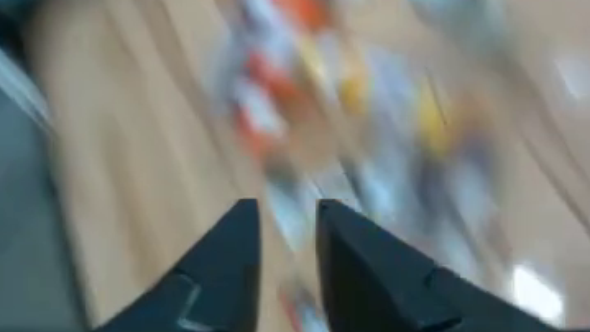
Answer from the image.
Of the surface at (x=311, y=152) and the surface at (x=55, y=76), which has the smaller depth? surface at (x=311, y=152)
Of the surface at (x=465, y=290) and the surface at (x=281, y=89), which has the smaller depth? surface at (x=465, y=290)
So how far away from us is the surface at (x=428, y=28) in this picture? Use millimetres. Roughly is fine. 330
Distance from the surface at (x=268, y=194) to the surface at (x=281, y=89)? Use millimetres. Roughly is fine. 75
depth of the surface at (x=268, y=194)
Use millimetres. Roughly is fine. 372
Depth reading at the surface at (x=342, y=97)? Use millimetres. Roughly is fine. 353
